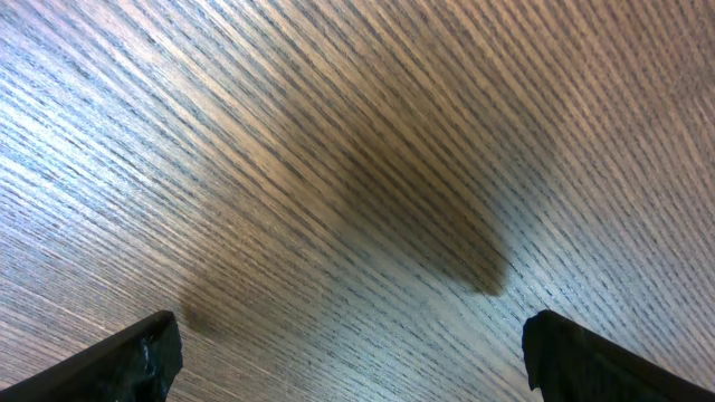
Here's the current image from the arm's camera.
### So how far away from us is pixel (652, 63) in this picture? Answer in metres. Reply in plain English.
The distance between the lens and pixel (652, 63) is 0.082 meters.

### Which object, pixel (453, 34) or pixel (587, 323), has more distance to the camera? Reply in plain English.
Between pixel (587, 323) and pixel (453, 34), the one that lies farther from the camera is pixel (587, 323).

### So how far away from us is pixel (663, 285) in this picture? Answer in metres. Reply in plain English.
From the lens, pixel (663, 285) is about 0.108 meters away.

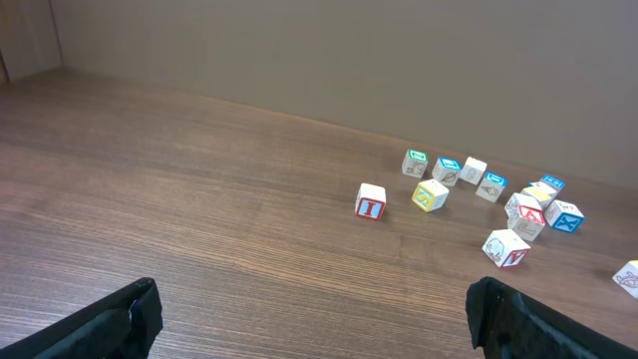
### So how far away from us is pixel (251, 15) in this picture? Answer in metres. Reply in plain English.
The distance between the lens and pixel (251, 15) is 0.540 meters.

### Which object, pixel (321, 36) or pixel (105, 212), has more distance to the camera? Reply in plain English.
Between pixel (105, 212) and pixel (321, 36), the one that lies farther from the camera is pixel (321, 36).

### So how far away from us is pixel (54, 131) in this picture? Answer in metres. Reply in plain English.
From the lens, pixel (54, 131) is about 0.422 meters away.

